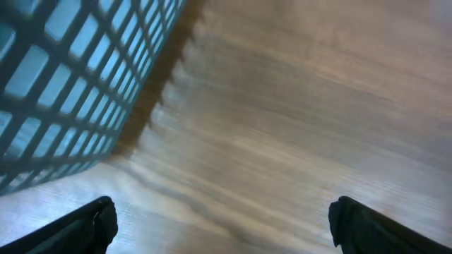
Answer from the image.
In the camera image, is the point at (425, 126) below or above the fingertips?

In the camera image, the point at (425, 126) is above the fingertips.

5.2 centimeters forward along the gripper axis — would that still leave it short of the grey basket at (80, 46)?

Yes.

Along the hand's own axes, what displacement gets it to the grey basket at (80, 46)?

It's 9.6 centimeters left, 5.4 centimeters up and 8.8 centimeters forward in the gripper's frame.

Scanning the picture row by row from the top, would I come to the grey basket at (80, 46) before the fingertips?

Yes.

